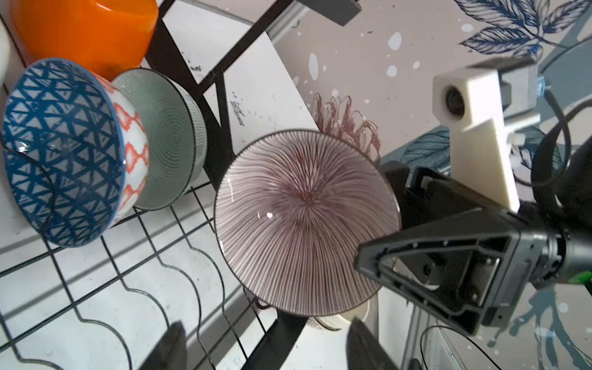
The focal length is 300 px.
The real-world distance between pixel <499, 278> and pixel <516, 362> is approximately 744 millimeters.
The distance between the lens and pixel <516, 362> is 753 millimeters.
Comparing how far pixel <506, 262> and the blue-and-red patterned bowl located at <58, 153> are from the camera, the nearer is pixel <506, 262>.
The depth gap between pixel <499, 278> and the farther mint-green bowl located at <168, 139> is 60 millimeters.
